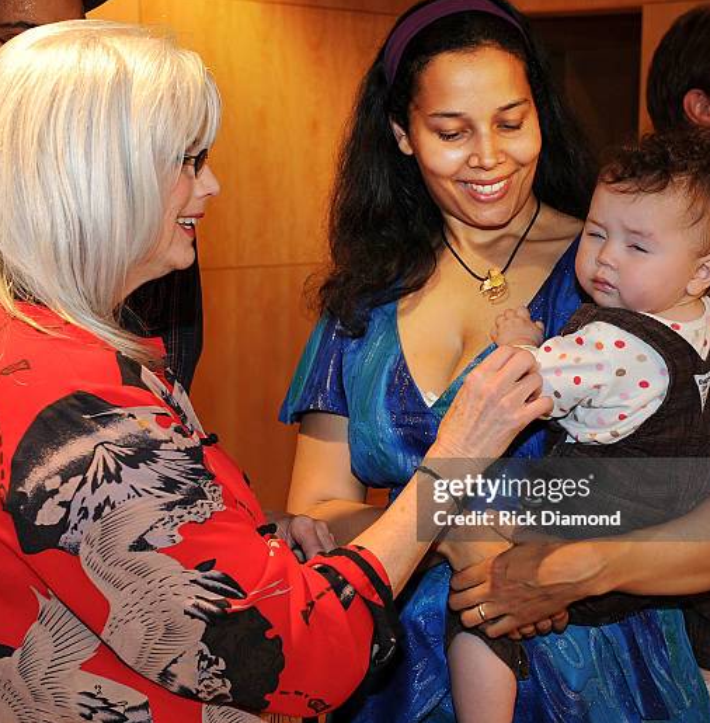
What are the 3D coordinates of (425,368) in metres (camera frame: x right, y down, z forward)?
(0.09, 0.01, 1.46)

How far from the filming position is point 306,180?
3.48 metres

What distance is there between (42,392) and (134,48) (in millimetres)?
321

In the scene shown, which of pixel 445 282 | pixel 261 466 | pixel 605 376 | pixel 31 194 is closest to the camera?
pixel 31 194

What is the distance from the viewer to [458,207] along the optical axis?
1488 millimetres

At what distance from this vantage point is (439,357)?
57.7 inches

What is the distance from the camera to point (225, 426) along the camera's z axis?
3.31 metres

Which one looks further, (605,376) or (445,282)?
(445,282)

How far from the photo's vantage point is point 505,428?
3.93 feet

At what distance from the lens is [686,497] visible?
1339 millimetres

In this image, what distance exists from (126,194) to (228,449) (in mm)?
2343

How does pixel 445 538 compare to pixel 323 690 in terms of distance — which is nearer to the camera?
pixel 323 690

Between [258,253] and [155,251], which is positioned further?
[258,253]

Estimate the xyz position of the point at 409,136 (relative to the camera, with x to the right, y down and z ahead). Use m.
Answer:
(0.07, -0.30, 1.53)

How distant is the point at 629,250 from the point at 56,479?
0.72 meters

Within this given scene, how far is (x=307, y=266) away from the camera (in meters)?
3.53

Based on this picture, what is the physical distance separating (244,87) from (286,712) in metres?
2.54

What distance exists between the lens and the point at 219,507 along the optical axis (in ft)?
3.17

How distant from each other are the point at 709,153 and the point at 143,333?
2.42 ft

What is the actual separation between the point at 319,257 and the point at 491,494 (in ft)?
7.27

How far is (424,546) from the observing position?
44.6 inches

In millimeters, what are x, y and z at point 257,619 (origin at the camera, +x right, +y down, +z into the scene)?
(-82, 218, 960)

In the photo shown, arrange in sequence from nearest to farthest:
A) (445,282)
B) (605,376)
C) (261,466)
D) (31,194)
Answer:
1. (31,194)
2. (605,376)
3. (445,282)
4. (261,466)
